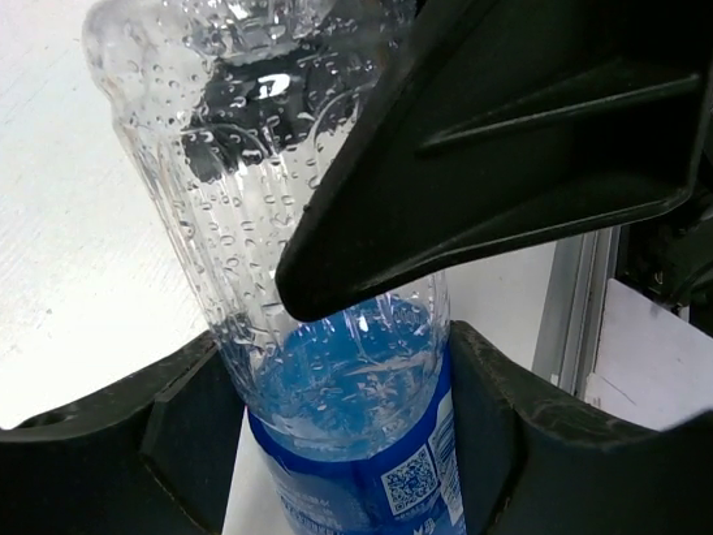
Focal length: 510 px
Okay, the spot at pixel x=590, y=475 versus the spot at pixel x=89, y=193: which one's closer to the camera?
=> the spot at pixel x=590, y=475
How far is the spot at pixel x=426, y=168 from where the picture was taken?
=> 8.4 centimeters
Tell me which of the spot at pixel x=418, y=208 and the spot at pixel x=325, y=469 is more distant from the lens.
=> the spot at pixel x=325, y=469
Depth estimate for the spot at pixel x=87, y=129, please.
=> 33.1 centimeters
How much distance lies between the spot at pixel x=87, y=129 and the spot at pixel x=89, y=193, point to point?
=> 4.8 centimeters
